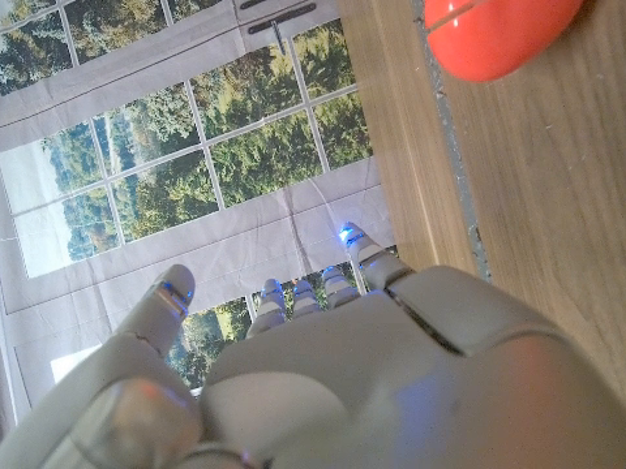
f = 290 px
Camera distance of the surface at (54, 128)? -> approximately 52.4 centimeters
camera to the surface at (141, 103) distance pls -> approximately 52.3 centimeters
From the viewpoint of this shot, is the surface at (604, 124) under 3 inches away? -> no
